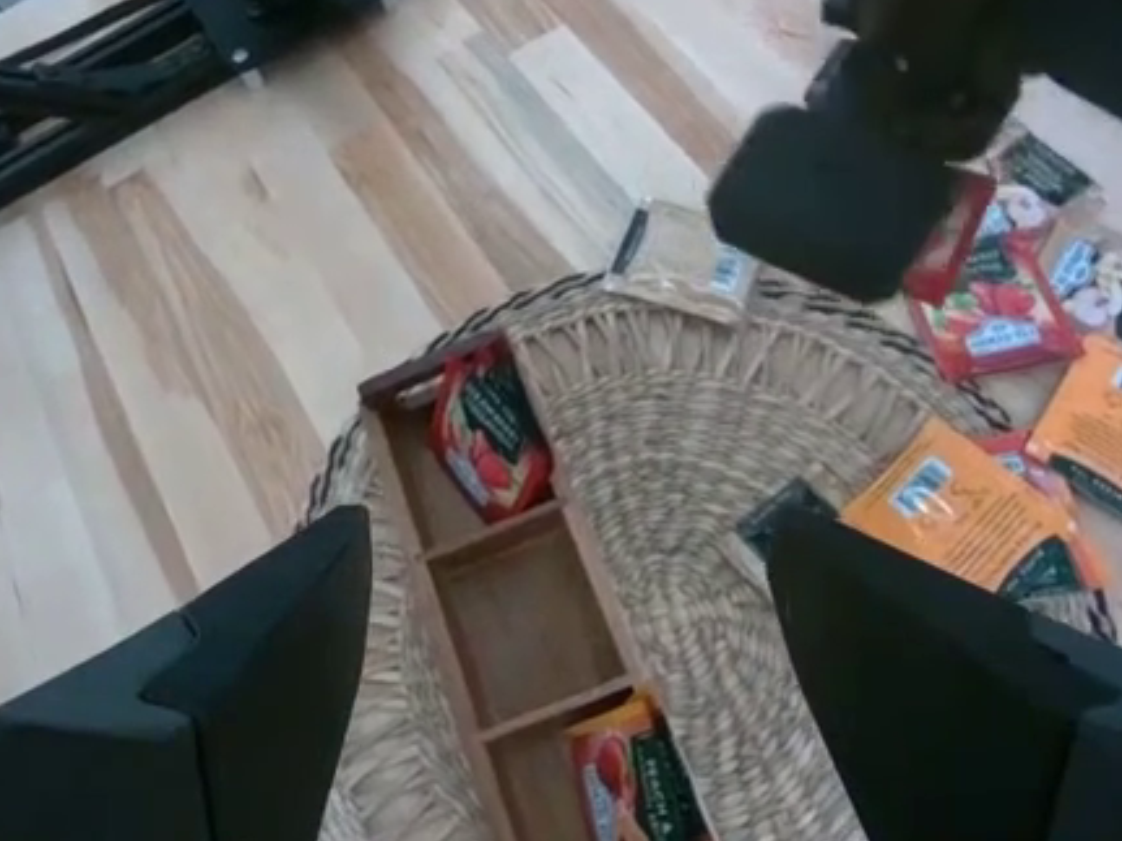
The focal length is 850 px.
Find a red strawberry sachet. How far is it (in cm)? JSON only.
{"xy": [998, 329], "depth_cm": 41.2}
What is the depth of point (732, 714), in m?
0.367
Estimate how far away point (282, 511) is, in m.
0.442
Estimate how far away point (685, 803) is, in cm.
28.8
